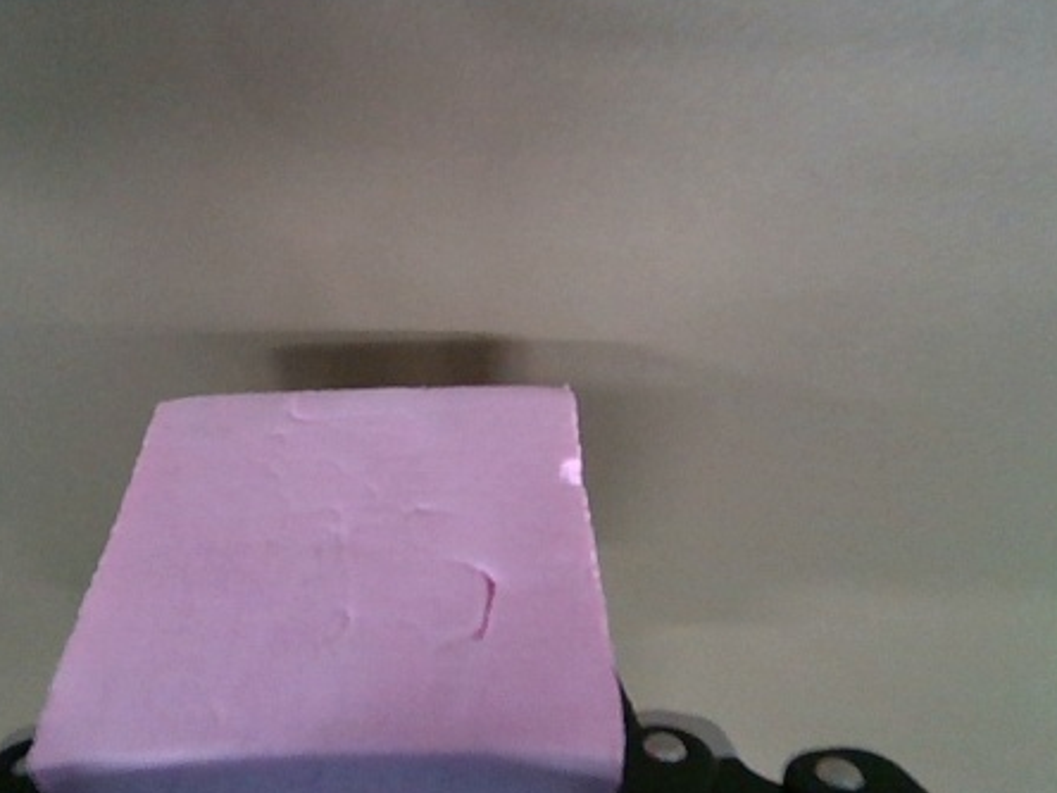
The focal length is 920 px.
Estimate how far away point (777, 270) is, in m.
0.141
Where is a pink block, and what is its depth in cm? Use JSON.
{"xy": [336, 670], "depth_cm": 9.9}
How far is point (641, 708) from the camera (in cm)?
20.9
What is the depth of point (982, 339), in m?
0.145
